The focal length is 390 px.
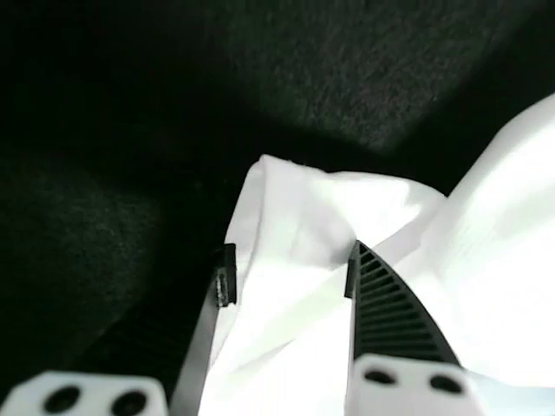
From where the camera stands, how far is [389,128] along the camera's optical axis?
4.99 inches

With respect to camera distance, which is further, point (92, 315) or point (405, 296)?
point (92, 315)

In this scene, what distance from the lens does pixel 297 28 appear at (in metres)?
0.112

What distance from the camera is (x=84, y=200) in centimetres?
13.1

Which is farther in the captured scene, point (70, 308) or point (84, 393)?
point (70, 308)

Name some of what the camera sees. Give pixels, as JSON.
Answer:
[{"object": "white cloth", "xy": [295, 234]}]

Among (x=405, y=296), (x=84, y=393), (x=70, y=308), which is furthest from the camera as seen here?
(x=70, y=308)

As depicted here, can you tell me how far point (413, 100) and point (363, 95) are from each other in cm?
1.6

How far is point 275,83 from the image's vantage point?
0.118 meters

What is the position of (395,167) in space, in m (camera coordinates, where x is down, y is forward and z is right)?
(-0.012, 0.132, 0.043)

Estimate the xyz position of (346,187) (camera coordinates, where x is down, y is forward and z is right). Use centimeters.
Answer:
(-0.5, 13.2, 2.6)

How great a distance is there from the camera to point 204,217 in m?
0.134

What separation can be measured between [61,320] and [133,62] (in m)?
0.101

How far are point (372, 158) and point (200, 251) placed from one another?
67 millimetres

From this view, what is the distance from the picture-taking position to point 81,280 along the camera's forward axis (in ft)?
0.471

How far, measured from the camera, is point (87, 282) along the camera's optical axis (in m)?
0.144

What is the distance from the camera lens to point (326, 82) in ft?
0.391

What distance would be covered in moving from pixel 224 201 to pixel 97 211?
42 mm
